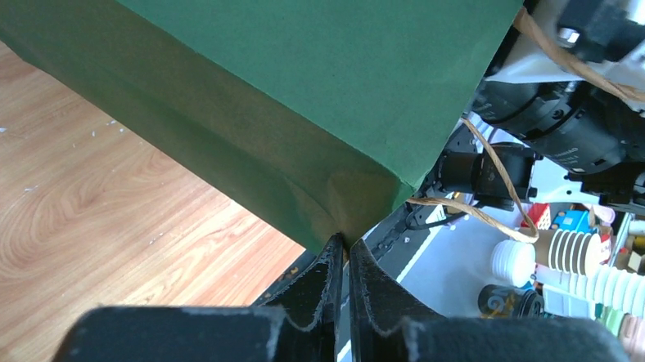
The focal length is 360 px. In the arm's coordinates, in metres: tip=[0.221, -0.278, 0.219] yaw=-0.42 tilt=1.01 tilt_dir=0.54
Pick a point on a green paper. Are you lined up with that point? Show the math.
Green paper: pixel (300, 96)
Where the gripper would land if it went straight down: (183, 195)
Error right in the picture ~ -0.034 m (as if seen from straight overhead; perspective puts the point's pixel right of the landing spot)
Error up in the picture ~ 0.054 m
Picture right, in the arm's axes = (cos(yaw), sin(yaw)) = (cos(-0.42), sin(-0.42)) = (0.913, -0.408)
Picture up, in the arm's axes = (-sin(yaw), cos(yaw)) = (0.408, 0.913)
Move = error right * picture right + error up * picture up = -0.034 * (0.913, -0.408) + 0.054 * (0.408, 0.913) = (-0.009, 0.063) m
New position = tip + move = (0.221, -0.278) + (-0.009, 0.063) = (0.212, -0.215) m
Length of the move = sqrt((-0.009)**2 + 0.063**2) = 0.064 m
Lined up (within 0.02 m)? 0.064 >= 0.02, so no
